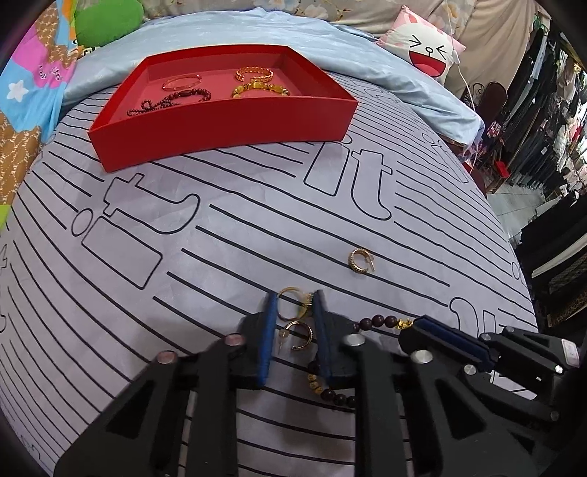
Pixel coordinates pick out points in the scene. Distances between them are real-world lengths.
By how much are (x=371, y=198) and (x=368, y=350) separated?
0.14 m

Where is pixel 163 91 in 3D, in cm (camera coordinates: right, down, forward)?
(-18.7, -21.1, 23.2)

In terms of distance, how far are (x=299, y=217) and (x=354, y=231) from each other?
43 mm

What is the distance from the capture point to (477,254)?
0.18 meters

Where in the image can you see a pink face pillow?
(426,51)

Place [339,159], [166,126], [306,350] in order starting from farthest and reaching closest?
1. [339,159]
2. [166,126]
3. [306,350]

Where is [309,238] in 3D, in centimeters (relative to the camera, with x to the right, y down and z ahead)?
(1.1, 0.0, 15.6)

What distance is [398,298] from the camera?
0.479 ft

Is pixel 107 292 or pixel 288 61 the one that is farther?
pixel 288 61

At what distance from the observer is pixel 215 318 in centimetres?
11.9

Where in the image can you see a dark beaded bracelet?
[378,323]

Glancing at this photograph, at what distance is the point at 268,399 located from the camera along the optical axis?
0.10 metres

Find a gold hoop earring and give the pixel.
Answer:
(299,336)

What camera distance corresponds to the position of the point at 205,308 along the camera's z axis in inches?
4.73

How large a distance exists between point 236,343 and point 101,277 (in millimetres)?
113

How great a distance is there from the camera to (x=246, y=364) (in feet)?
0.23

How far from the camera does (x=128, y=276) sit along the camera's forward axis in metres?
0.12

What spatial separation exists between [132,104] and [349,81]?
1.233 feet

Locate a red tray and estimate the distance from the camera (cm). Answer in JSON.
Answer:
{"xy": [228, 128], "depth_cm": 16.7}

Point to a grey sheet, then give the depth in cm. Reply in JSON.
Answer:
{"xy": [220, 239], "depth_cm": 14.3}

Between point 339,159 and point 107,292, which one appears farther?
point 339,159

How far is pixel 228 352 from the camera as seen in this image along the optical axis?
74 millimetres

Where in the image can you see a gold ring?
[290, 301]
